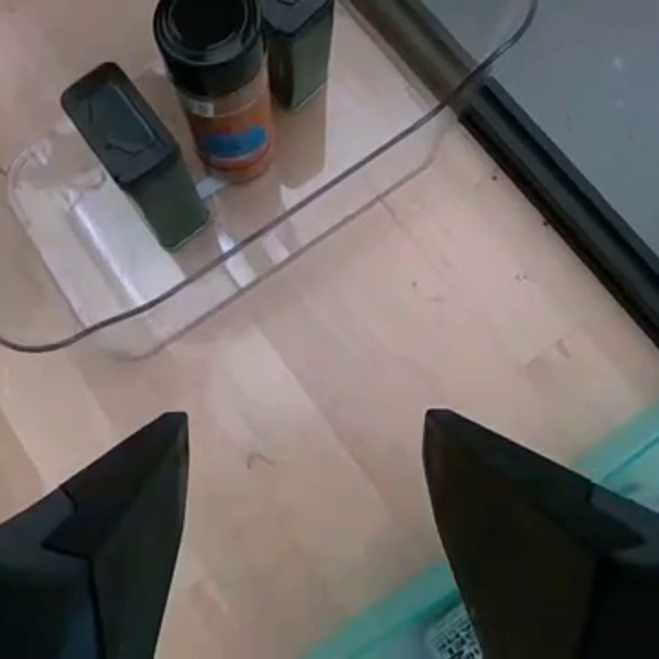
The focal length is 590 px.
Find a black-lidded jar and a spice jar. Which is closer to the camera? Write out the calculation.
Black-lidded jar: at (293, 74), depth ≈ 28.9 cm
Spice jar: at (207, 30), depth ≈ 23.1 cm
Depths: 23.1 < 28.9
Answer: spice jar
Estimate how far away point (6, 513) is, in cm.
31.4
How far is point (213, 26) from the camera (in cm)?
23.1
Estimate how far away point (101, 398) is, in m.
0.32
